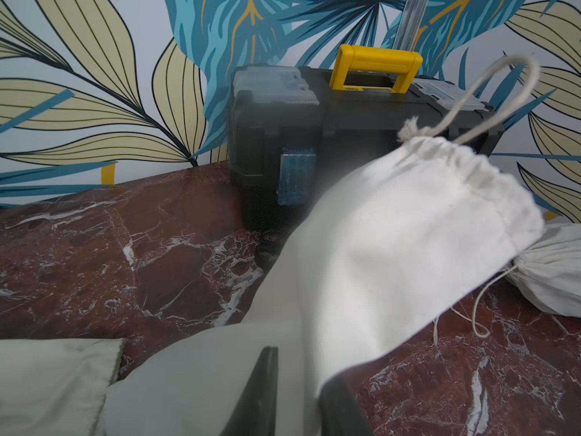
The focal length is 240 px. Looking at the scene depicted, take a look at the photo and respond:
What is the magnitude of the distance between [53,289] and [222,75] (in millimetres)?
388

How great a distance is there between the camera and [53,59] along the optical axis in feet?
1.045

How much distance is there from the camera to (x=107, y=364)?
0.238 meters

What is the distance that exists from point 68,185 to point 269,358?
495 millimetres

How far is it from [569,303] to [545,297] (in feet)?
0.118

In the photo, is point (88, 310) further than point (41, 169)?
No

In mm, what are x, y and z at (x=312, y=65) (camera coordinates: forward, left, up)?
(533, -50, 312)

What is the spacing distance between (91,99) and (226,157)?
0.236m

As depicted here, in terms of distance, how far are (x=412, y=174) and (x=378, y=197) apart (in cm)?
1.4

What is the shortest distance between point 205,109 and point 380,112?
12.45 inches

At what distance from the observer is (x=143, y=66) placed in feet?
1.225

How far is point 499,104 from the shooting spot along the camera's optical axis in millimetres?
499

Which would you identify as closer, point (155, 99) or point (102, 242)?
point (102, 242)

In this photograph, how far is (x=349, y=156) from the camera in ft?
1.069

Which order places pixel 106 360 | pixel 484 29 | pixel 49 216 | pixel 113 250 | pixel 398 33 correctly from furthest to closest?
pixel 398 33 → pixel 484 29 → pixel 49 216 → pixel 113 250 → pixel 106 360

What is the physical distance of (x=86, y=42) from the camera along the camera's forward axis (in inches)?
12.82

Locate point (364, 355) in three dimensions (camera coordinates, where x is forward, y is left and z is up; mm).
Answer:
(76, -23, -40)

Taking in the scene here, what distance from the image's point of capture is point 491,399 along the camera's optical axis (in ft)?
0.883

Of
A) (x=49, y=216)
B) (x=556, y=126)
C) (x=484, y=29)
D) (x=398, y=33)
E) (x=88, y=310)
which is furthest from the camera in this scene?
(x=398, y=33)

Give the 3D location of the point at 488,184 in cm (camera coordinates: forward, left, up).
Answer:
(7.3, -6.0, 1.0)

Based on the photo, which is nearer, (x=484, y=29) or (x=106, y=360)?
(x=106, y=360)

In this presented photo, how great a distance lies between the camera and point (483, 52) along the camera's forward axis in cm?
49.7

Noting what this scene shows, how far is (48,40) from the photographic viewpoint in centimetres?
30.7
